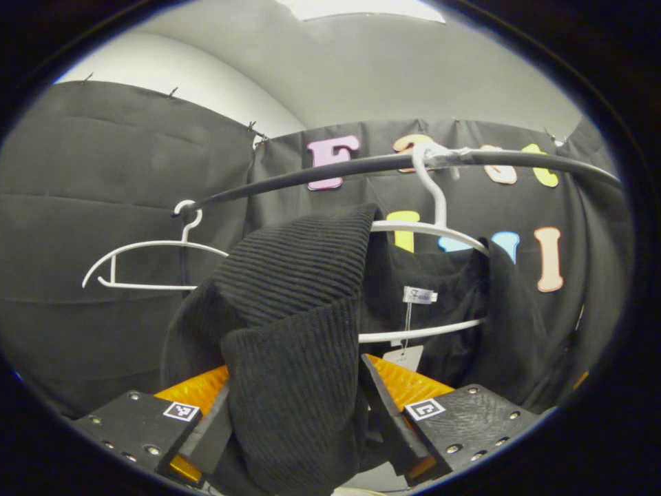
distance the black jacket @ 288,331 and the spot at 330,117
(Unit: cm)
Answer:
276.1 centimeters
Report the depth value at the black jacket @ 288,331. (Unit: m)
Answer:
I'd say 0.082 meters.
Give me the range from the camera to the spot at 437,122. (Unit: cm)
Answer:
I'd estimate 81.8 centimeters.
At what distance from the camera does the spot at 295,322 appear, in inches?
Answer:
Looks like 3.3 inches.
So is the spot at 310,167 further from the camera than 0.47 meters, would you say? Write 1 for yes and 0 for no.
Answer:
1
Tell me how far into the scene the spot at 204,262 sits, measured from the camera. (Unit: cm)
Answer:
Somewhere near 94.1 centimeters.
